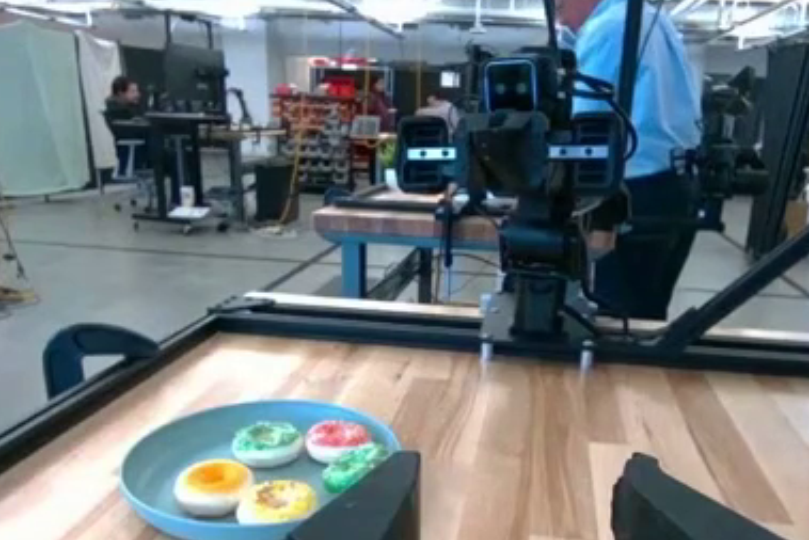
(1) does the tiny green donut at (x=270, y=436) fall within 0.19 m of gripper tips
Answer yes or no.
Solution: no
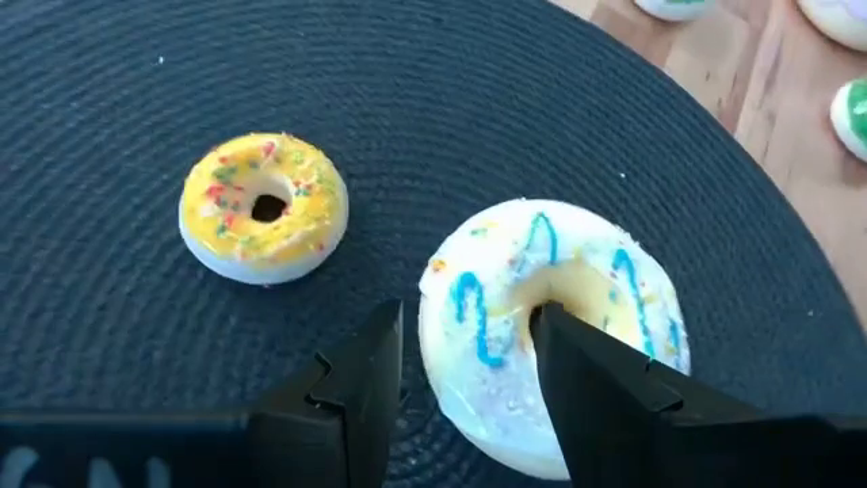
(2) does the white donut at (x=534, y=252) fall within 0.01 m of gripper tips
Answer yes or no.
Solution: no
